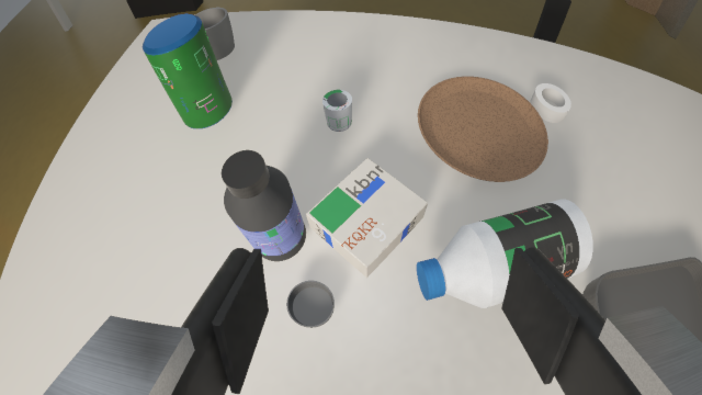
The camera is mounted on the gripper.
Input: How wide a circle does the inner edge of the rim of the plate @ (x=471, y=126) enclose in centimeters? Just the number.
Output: 14.5
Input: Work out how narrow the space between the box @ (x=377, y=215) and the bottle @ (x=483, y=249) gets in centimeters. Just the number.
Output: 2.7
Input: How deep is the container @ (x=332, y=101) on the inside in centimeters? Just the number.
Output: 3.0
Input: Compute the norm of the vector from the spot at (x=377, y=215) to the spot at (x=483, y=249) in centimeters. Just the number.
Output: 9.2
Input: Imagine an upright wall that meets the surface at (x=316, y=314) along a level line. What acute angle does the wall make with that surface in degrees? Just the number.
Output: 90
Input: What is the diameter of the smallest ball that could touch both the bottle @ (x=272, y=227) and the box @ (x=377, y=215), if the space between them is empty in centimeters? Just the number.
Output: 0.4
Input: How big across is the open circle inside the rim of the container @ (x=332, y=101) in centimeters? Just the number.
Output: 2.1
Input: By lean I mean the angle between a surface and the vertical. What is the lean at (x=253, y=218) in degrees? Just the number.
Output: 30
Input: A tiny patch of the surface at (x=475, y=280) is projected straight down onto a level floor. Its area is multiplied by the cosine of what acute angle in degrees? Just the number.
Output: 49
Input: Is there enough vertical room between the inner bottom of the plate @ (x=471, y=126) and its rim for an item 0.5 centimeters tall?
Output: Yep.
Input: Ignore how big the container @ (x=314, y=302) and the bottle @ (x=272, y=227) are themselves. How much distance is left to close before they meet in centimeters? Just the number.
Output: 3.0
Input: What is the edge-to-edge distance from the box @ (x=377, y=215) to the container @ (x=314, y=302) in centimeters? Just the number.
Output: 3.0
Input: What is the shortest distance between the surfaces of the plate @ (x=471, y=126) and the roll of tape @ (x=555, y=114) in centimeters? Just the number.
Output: 0.7
